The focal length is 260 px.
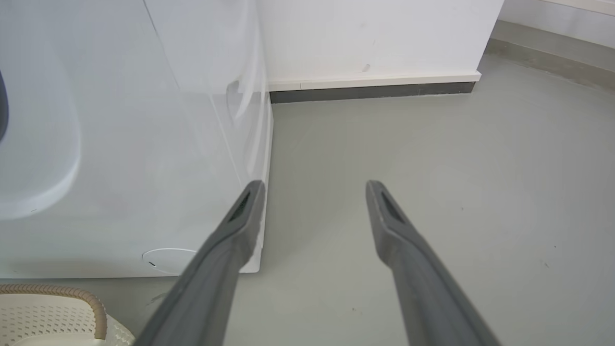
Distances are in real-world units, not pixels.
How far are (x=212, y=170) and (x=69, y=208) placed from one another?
0.611 ft

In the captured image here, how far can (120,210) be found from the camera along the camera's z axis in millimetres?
294

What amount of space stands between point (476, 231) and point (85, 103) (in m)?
0.645

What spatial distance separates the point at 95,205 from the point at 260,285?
293mm

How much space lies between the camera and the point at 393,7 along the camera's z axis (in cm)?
68.2

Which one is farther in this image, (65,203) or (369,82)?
(369,82)

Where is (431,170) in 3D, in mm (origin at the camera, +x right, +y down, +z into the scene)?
(315, -8, 648)

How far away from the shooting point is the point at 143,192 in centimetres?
27.3

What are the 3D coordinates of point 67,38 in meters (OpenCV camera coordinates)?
(-0.153, -0.086, 0.158)

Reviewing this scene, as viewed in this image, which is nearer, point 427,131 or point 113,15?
point 113,15

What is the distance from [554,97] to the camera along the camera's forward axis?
85.0 centimetres

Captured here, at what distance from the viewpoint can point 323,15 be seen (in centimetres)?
69.7

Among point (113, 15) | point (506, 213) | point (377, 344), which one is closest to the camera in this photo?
point (113, 15)

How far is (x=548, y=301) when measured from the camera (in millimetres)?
428

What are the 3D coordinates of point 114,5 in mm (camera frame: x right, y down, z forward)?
(-114, -99, 147)

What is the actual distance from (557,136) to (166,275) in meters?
1.055

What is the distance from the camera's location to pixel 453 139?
0.723 meters

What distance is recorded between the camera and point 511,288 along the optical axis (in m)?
0.447

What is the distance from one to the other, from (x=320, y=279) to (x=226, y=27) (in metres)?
0.433

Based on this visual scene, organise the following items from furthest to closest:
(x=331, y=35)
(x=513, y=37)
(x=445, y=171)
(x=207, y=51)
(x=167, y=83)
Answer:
(x=513, y=37) > (x=331, y=35) > (x=445, y=171) > (x=207, y=51) > (x=167, y=83)

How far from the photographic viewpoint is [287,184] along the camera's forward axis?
63.7cm

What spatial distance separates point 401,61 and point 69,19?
2.679 feet

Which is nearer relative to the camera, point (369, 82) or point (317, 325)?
point (317, 325)
